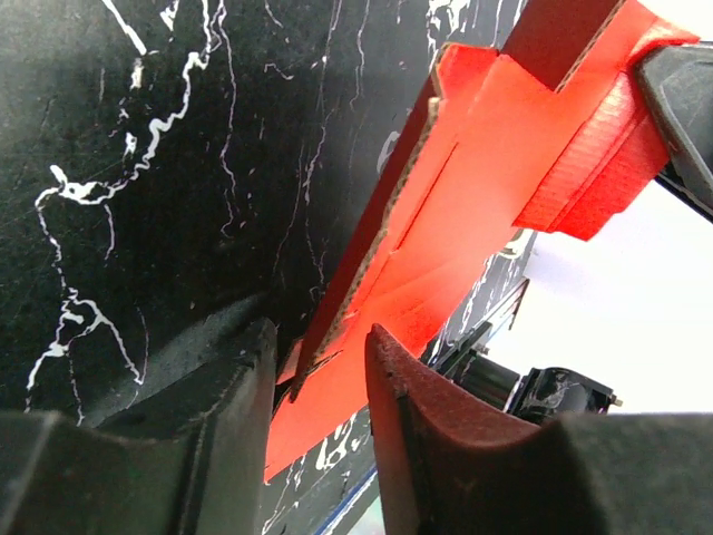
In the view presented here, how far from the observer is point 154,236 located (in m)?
0.122

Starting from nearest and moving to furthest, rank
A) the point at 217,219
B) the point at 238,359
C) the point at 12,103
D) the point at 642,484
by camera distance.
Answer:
the point at 642,484, the point at 12,103, the point at 238,359, the point at 217,219

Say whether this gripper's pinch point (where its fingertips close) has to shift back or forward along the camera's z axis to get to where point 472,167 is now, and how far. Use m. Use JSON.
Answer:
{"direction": "forward", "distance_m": 0.022}

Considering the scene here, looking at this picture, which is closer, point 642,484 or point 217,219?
point 642,484

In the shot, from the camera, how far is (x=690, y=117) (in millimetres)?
209

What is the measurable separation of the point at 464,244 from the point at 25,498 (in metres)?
0.204

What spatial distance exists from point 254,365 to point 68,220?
51 millimetres

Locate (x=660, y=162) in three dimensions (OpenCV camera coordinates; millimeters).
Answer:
(140, -49, 231)

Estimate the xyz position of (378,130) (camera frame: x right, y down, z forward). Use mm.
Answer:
(9, -57, 202)

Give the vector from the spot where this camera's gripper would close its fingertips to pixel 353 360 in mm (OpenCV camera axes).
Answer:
(11, 21, 60)

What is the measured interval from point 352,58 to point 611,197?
0.479 feet

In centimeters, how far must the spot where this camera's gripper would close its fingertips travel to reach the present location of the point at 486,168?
8.7

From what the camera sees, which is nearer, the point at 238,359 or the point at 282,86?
the point at 238,359

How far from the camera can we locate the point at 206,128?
124mm

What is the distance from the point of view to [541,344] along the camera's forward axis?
0.791 meters

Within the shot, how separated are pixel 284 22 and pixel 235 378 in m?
0.099

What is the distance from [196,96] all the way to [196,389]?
0.237ft

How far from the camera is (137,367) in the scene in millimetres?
133

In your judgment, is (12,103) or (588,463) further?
(12,103)

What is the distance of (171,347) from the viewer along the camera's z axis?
142 millimetres

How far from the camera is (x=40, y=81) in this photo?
86 mm

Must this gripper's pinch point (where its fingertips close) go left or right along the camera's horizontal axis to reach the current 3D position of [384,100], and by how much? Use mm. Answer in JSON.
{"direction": "right", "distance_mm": 23}

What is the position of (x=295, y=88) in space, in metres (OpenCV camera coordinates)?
(-0.019, -0.055, 0.148)

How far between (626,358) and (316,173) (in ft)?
2.323

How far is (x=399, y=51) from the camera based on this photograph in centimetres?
19.3

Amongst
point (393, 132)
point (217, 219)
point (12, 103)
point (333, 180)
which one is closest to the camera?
point (12, 103)

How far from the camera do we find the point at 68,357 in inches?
4.41
